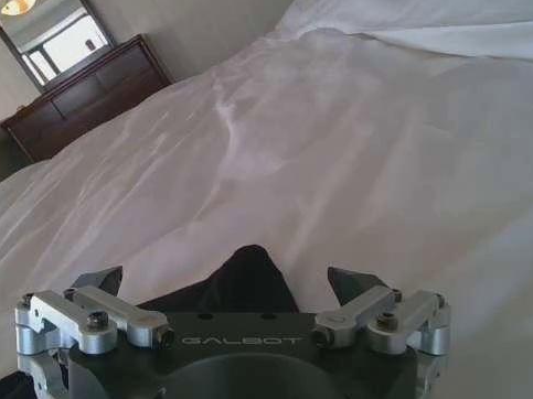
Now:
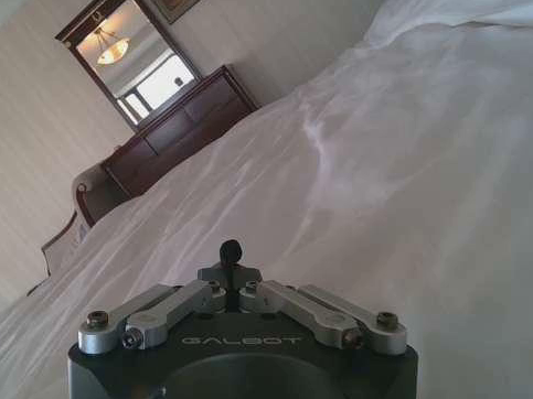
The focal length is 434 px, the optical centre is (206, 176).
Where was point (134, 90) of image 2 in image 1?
[39, 47]
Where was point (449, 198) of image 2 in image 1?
[324, 174]
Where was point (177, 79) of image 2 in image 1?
[88, 42]
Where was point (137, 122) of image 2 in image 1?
[43, 83]
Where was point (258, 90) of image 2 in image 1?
[172, 64]
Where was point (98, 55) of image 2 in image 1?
[2, 5]
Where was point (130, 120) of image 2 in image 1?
[36, 79]
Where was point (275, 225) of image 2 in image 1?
[189, 190]
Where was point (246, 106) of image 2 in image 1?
[159, 79]
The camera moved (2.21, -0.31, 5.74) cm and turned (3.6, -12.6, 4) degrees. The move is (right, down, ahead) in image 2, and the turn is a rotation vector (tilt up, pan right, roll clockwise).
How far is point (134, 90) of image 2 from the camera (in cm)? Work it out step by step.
Same point in image 1: (39, 47)
Lens distortion: small
Without the rotation = (39, 47) rotated by (-3.6, 12.6, -4) degrees = (136, 91)
Shift in x = 136 - 134 = 2 px, too small to triangulate
Estimated depth ≈ 343.2 cm
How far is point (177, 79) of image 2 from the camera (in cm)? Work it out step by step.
Same point in image 1: (88, 42)
Lens distortion: small
Without the rotation = (88, 42) rotated by (-3.6, 12.6, -4) degrees = (180, 80)
Shift in x = 180 - 177 = 3 px, too small to triangulate
Estimated depth ≈ 336.9 cm
